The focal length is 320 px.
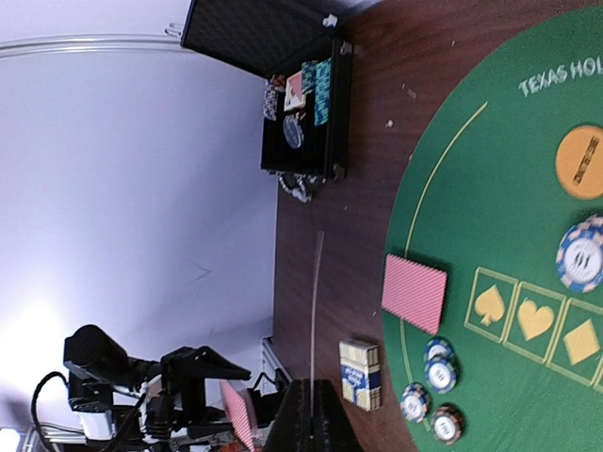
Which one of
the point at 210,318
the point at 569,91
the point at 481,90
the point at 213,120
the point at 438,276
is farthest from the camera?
the point at 210,318

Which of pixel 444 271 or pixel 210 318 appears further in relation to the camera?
pixel 210 318

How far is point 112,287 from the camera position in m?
0.641

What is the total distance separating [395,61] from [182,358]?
1.393 feet

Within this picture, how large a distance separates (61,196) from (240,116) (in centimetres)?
44.2

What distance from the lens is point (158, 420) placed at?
0.241 m

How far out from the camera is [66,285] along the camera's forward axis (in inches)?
23.26

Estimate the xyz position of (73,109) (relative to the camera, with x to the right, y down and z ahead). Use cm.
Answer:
(-49.3, -24.1, 52.2)

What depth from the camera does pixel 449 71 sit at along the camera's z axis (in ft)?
0.878

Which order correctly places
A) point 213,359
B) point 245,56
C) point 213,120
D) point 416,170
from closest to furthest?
1. point 416,170
2. point 213,359
3. point 245,56
4. point 213,120

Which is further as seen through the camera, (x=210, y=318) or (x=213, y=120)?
(x=210, y=318)

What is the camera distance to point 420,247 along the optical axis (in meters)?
0.319

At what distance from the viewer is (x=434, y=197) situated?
298 mm

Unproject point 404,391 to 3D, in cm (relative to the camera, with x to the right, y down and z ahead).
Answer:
(11.7, 19.9, 33.2)

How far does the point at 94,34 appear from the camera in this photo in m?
0.481

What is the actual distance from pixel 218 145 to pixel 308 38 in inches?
12.83

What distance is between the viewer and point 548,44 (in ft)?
0.553

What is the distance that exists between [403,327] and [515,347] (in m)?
0.146

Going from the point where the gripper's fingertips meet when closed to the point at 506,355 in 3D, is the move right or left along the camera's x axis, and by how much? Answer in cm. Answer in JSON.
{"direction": "right", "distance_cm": 16.8}

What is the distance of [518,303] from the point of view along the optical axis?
213 mm

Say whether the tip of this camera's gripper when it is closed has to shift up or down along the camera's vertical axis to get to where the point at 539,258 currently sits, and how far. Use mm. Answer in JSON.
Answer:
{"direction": "up", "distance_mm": 28}

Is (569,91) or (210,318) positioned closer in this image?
(569,91)

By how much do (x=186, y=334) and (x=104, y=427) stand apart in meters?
0.353

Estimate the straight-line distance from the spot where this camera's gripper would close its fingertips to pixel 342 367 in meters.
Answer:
0.374

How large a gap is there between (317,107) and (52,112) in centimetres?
56.5

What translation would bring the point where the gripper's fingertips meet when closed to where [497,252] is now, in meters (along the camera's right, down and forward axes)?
(0.158, -0.030, 0.142)

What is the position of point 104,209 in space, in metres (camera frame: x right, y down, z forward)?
(-0.439, -0.031, 0.600)
